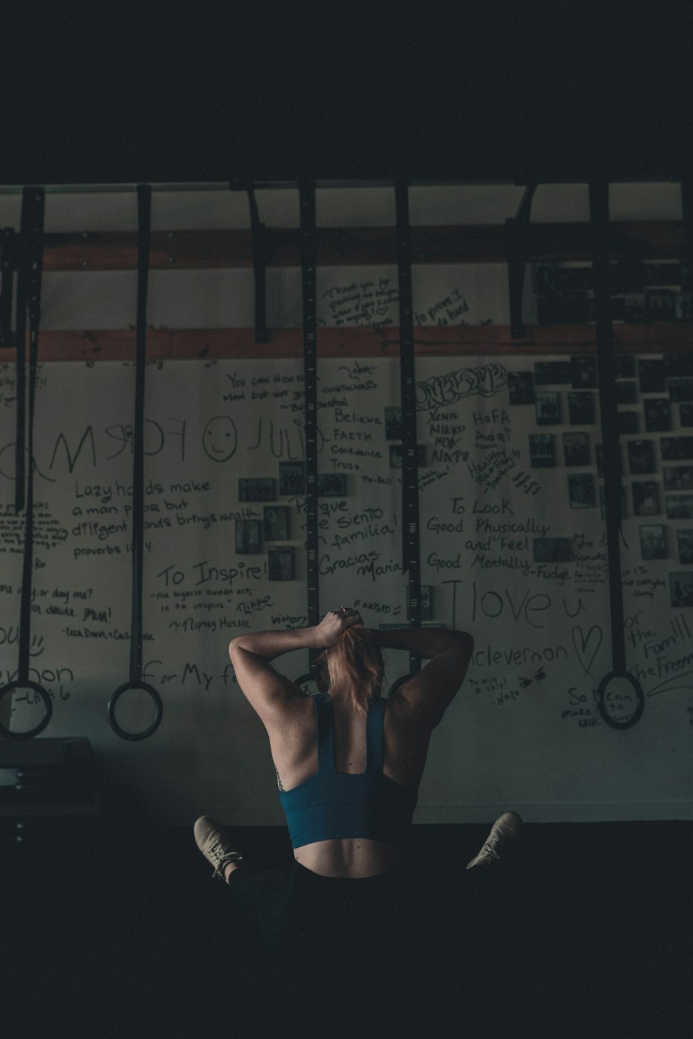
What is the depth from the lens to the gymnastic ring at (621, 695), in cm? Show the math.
Edge pixels: (622, 671), (622, 731)
True size across the line of sight ≈ 20.0 cm
Size in the image = 731 - 671 = 60 px
Focal length ≈ 750 px
Depth = focal length × true size / size in the image = 750 × 20.0 / 60 = 250.0 cm
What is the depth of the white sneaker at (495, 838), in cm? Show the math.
Edge pixels: (516, 812), (480, 868)
True size across the line of sight ≈ 18.6 cm
Size in the image = √((516 - 480)² + (868 - 812)²) = 67 px
Depth = focal length × true size / size in the image = 750 × 18.6 / 67 = 208.2 cm
